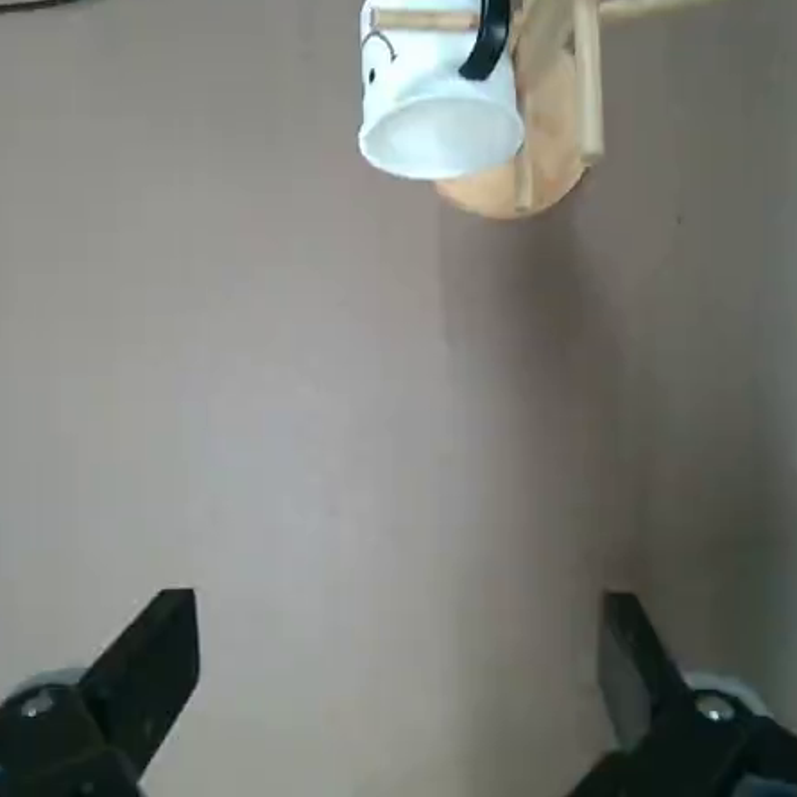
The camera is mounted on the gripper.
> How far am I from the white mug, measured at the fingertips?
0.289 metres from the fingertips.
